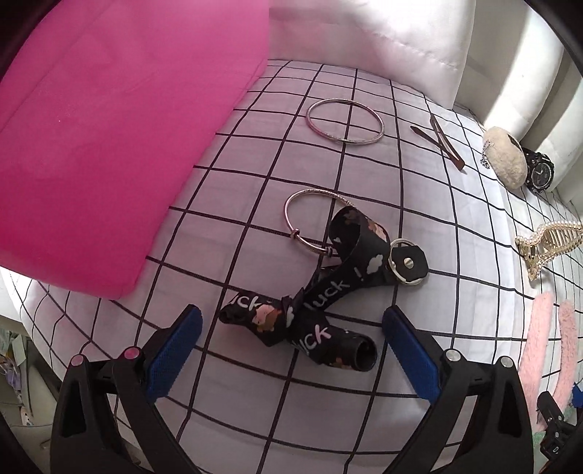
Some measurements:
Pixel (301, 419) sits 9.0 centimetres from the camera.
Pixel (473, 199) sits 14.3 centimetres from the camera.
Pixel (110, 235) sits 8.8 centimetres from the camera.
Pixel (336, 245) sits 11.7 centimetres from the camera.
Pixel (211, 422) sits 8.7 centimetres from the camera.
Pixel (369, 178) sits 14.8 centimetres from the camera.
